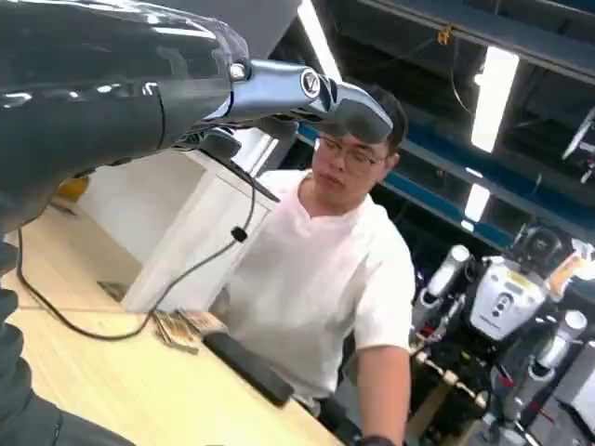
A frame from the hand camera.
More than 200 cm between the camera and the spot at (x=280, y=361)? no
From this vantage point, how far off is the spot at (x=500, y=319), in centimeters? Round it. 192 cm
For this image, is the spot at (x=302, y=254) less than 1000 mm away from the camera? yes
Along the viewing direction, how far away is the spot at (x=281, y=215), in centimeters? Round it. 87 cm
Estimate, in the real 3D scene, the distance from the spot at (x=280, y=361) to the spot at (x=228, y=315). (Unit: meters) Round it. 0.15 m
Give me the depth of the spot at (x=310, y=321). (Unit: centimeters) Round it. 84 cm
